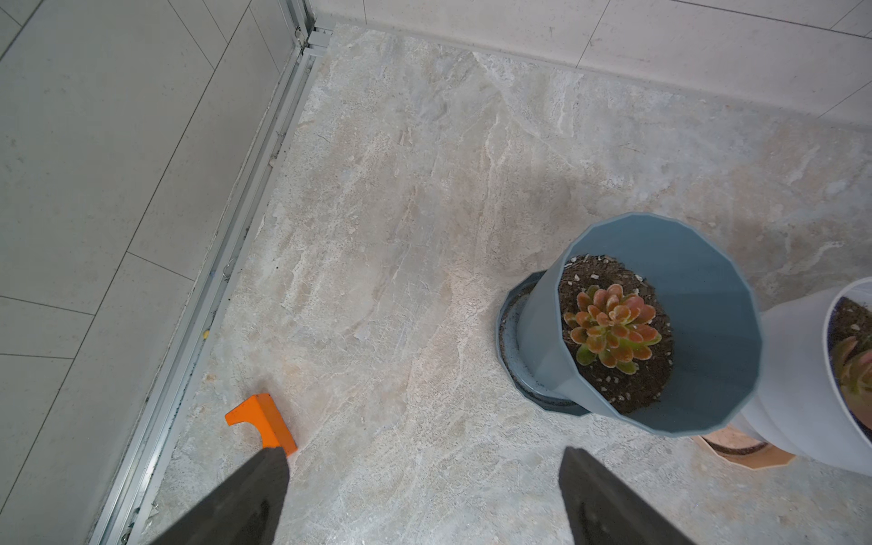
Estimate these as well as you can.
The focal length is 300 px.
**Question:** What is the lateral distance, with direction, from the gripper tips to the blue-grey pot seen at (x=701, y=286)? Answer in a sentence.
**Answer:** To be in line with the blue-grey pot seen at (x=701, y=286), the fingertips should slide 8.3 inches to the right.

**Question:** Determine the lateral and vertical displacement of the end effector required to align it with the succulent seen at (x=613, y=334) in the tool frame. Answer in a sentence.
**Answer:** To line the gripper up with the succulent seen at (x=613, y=334) in its own frame, it should move 5.6 inches to the right and 1.7 inches down.

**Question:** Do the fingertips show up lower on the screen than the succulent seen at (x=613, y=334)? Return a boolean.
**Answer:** True.

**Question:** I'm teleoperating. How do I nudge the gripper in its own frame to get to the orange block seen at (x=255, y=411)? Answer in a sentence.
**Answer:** Using the gripper's own axes, the move from the fingertips to the orange block seen at (x=255, y=411) is 5.7 inches to the left, 4.8 inches down and 5.0 inches forward.

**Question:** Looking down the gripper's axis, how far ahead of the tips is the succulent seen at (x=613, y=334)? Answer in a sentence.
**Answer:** For the fingertips to be even with the succulent seen at (x=613, y=334), the arm must advance 4.9 inches.

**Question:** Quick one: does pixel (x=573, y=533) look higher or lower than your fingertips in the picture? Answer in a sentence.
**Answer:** Pixel (x=573, y=533) is lower in the picture.

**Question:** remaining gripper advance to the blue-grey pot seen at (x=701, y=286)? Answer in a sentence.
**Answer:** Along the gripper's pointing direction, the blue-grey pot seen at (x=701, y=286) lies ahead of the fingertips by 5.7 inches.

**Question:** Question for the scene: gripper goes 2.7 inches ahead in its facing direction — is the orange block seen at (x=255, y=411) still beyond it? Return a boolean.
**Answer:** true

